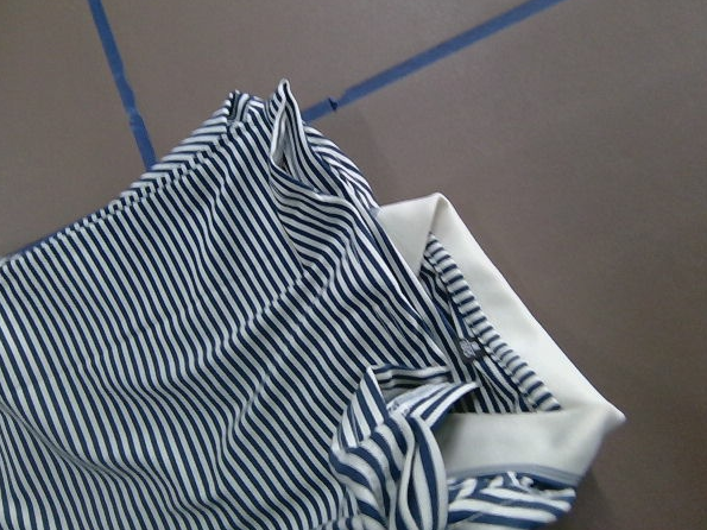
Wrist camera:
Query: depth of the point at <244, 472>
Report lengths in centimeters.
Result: 30.1 cm.
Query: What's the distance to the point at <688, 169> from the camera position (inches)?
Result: 12.0 in.
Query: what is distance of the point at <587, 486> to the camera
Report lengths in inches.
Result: 11.0 in.
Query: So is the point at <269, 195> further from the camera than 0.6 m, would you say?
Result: No.
